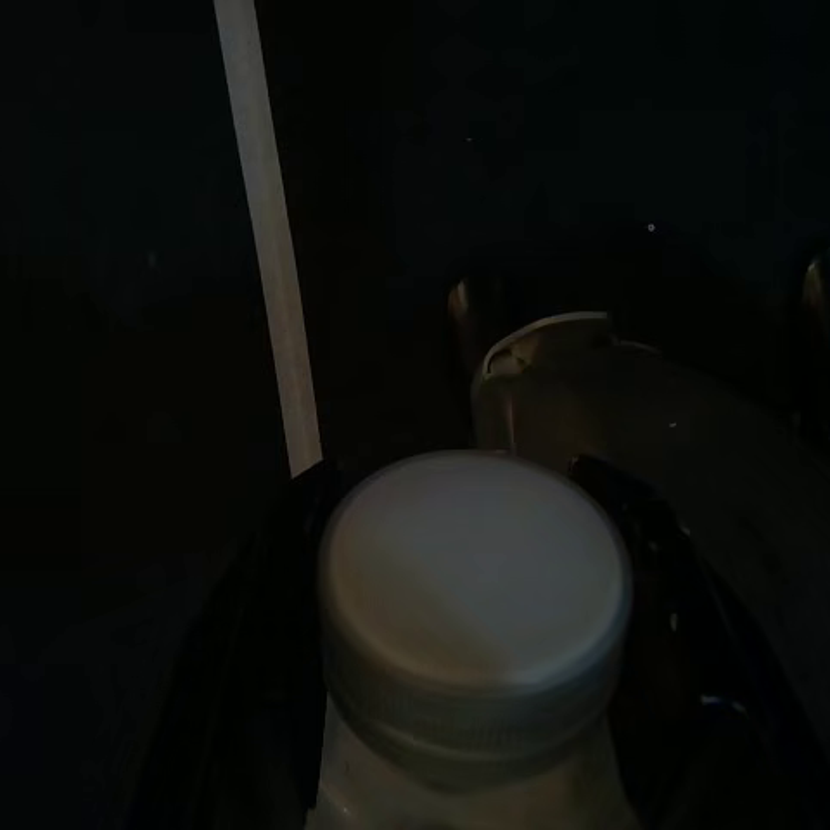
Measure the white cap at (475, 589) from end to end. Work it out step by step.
Real size ≈ 3.8 cm
Edge pixels: (469, 451), (483, 764)
Size in the image = √((483 - 469)² + (764 - 451)²) = 313 px
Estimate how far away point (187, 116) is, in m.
0.543
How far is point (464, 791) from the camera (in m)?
0.080
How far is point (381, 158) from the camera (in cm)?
55.1
